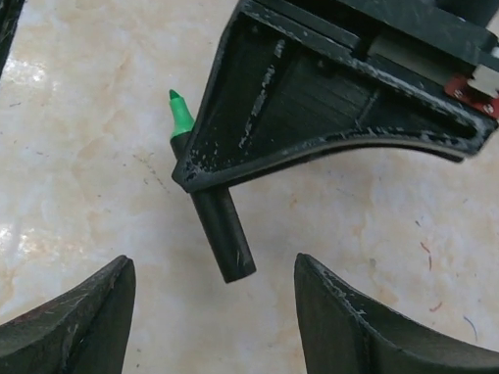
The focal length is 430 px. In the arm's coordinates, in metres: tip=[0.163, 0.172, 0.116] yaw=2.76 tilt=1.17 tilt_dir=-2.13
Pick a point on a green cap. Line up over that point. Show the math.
Green cap: at (184, 120)
Where the gripper would land: (146, 292)
Error right in the image ≈ -0.002 m
Error up in the image ≈ 0.074 m
Image right, in the arm's axes = (cos(yaw), sin(yaw)) = (cos(2.76), sin(2.76)) = (-0.928, 0.372)
Image up, in the arm's axes = (-sin(yaw), cos(yaw)) = (-0.372, -0.928)
Move = error right · image right + error up · image up = -0.002 · (-0.928, 0.372) + 0.074 · (-0.372, -0.928) = (-0.026, -0.069) m
Goal = tip + move = (0.163, 0.172) + (-0.026, -0.069) = (0.137, 0.103) m
Distance to move = √((-0.026)² + (-0.069)²) = 0.074 m
Lined up before moving (within 0.02 m)? 0.074 ≥ 0.02, so no
